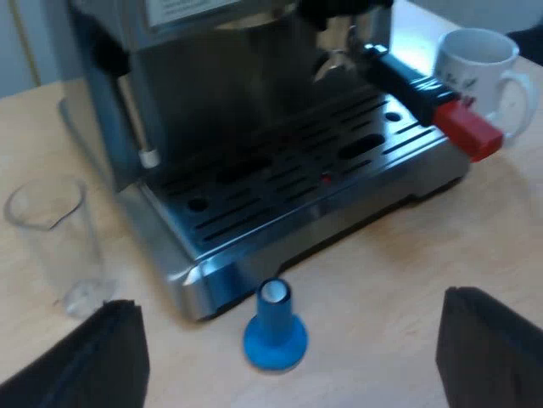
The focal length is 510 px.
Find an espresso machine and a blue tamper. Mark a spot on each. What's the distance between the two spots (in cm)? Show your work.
Espresso machine: pixel (254, 110), depth ≈ 49.1 cm
Blue tamper: pixel (275, 331), depth ≈ 36.7 cm
Offset in the image plane ≈ 18.4 cm
Depth offset = 49.1 - 36.7 = 12.4 cm
Straight-line distance = sqrt(offset in the image plane^2 + depth offset^2) = sqrt(18.4^2 + 12.4^2) = 22.2 cm
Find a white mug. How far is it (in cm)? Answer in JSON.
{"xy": [479, 72], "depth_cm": 52.6}
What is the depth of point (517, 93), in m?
0.654
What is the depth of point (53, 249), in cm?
35.7
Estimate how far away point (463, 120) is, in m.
0.341
